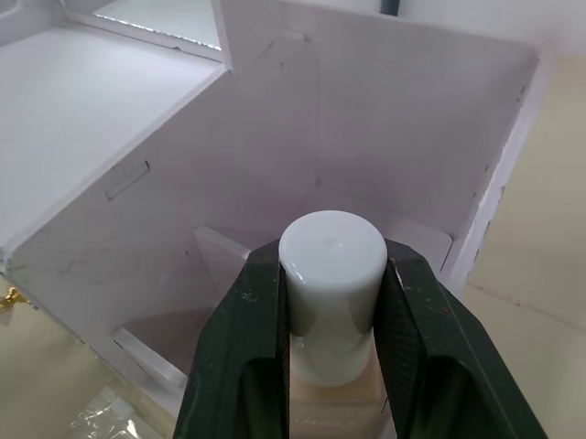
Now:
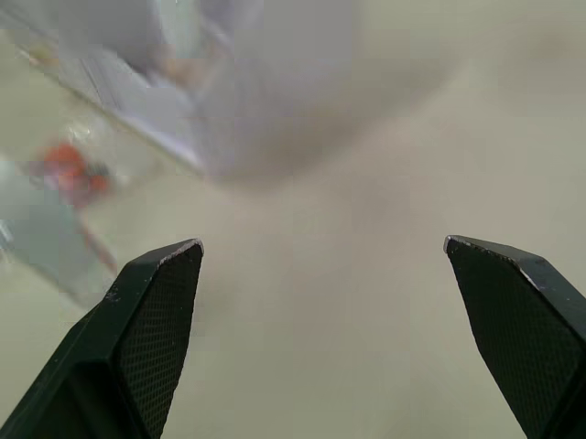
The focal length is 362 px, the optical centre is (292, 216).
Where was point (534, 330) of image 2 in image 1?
on the gripper
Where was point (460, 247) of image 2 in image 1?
on the gripper
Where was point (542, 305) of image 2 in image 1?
on the gripper
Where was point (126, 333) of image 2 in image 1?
on the gripper
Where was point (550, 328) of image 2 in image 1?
on the gripper
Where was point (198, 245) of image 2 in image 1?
on the gripper
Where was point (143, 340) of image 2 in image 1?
on the gripper
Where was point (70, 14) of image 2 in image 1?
[79, 302]
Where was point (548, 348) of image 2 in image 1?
on the gripper
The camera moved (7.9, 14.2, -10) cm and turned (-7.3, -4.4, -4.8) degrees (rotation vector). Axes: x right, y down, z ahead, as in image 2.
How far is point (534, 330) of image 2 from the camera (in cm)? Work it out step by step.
In image 1: it moves with the camera, so can't triangulate
Depth ≈ 6.6 cm
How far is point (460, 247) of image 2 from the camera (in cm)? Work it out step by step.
In image 1: it moves with the camera, so can't triangulate
Depth ≈ 9.6 cm
